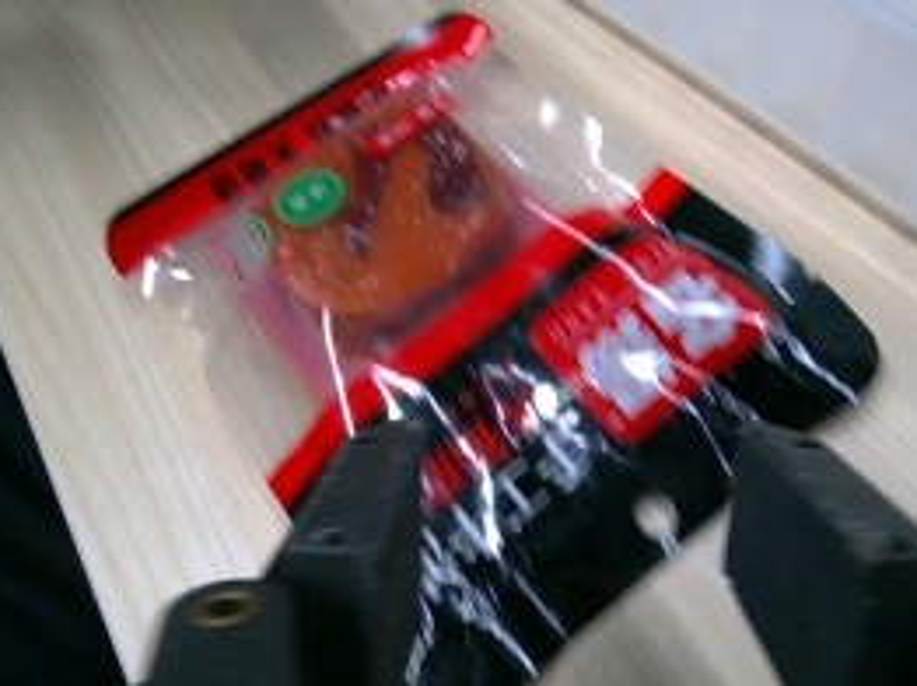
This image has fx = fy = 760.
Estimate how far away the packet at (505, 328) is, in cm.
17.3
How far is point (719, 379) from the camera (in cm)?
15.4
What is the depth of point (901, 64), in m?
0.141
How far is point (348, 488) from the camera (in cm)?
8.8
